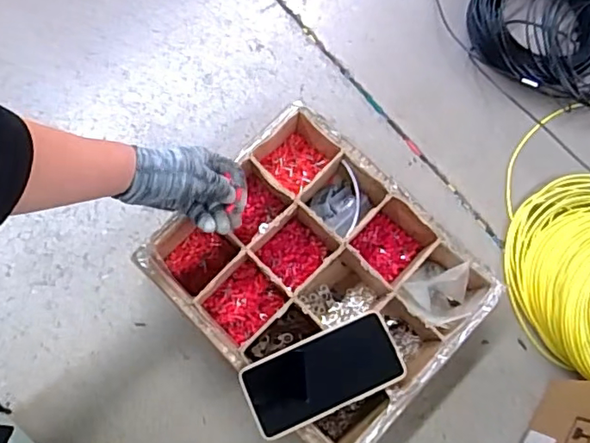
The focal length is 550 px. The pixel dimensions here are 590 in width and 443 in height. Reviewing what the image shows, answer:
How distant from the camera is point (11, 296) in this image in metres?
0.699

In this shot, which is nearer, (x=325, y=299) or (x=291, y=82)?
(x=325, y=299)

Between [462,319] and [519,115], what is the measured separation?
315 millimetres

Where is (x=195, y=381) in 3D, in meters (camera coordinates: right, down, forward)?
(-0.124, 0.199, 0.692)

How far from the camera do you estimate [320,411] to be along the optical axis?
579mm

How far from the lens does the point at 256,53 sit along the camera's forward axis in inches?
30.82

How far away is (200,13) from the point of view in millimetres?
792

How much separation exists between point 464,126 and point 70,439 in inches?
25.56

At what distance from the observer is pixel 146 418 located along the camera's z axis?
0.679 m

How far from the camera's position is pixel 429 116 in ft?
2.535

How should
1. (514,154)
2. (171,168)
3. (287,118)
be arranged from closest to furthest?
1. (171,168)
2. (287,118)
3. (514,154)

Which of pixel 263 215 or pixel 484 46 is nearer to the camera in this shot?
pixel 263 215

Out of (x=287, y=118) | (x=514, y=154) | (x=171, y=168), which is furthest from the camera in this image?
(x=514, y=154)

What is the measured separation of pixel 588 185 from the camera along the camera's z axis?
748mm

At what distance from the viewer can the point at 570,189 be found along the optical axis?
747 mm

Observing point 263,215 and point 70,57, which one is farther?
point 70,57

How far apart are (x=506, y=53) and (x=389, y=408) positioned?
504mm

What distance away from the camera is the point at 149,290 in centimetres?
70.4

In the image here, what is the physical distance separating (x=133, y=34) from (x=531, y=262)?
2.085ft

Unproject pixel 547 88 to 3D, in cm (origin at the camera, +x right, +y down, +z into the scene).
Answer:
(35.0, -18.5, 76.2)

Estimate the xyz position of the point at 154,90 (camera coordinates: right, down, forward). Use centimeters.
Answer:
(-20.0, -18.7, 76.5)

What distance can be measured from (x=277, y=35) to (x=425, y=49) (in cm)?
21.7

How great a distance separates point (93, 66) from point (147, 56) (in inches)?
3.10
